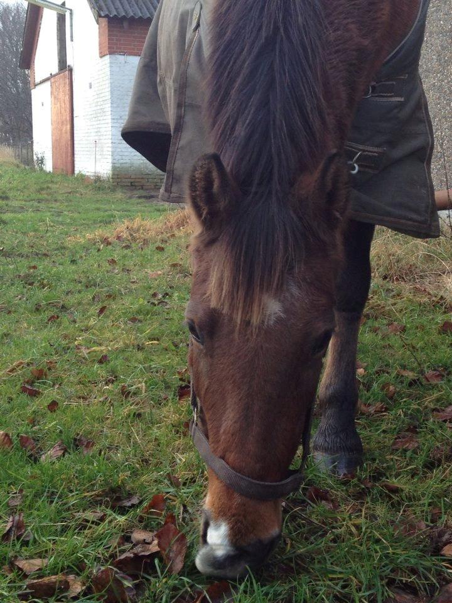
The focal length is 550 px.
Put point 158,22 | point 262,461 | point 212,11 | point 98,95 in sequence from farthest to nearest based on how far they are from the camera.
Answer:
point 98,95 → point 158,22 → point 212,11 → point 262,461

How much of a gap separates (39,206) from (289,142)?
1087cm

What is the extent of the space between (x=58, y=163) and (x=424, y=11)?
18.7 m

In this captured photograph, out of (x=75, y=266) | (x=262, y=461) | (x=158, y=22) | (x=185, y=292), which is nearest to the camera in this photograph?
(x=262, y=461)

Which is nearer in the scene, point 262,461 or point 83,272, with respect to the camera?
point 262,461

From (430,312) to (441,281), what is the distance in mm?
634

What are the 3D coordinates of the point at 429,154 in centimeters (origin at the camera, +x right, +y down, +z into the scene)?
(99, -72, 268)

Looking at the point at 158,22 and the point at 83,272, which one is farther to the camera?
the point at 83,272

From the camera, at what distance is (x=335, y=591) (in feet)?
5.83

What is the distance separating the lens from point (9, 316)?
4562mm

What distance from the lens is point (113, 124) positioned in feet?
48.0

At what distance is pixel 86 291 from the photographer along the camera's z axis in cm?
526

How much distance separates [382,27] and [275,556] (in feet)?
7.16

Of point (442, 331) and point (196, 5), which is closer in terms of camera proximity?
point (196, 5)

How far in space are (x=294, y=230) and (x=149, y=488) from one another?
1327 mm

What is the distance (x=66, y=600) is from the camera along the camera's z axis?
1.75 m

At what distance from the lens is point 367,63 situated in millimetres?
2301

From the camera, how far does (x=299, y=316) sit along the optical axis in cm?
156

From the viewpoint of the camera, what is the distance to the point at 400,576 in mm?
1848

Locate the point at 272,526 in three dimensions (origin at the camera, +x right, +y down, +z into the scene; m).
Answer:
(0.13, 0.64, 1.57)

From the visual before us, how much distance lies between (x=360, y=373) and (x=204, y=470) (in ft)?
4.76

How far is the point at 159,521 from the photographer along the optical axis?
211cm

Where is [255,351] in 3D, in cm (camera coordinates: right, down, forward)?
(8, 14, 151)
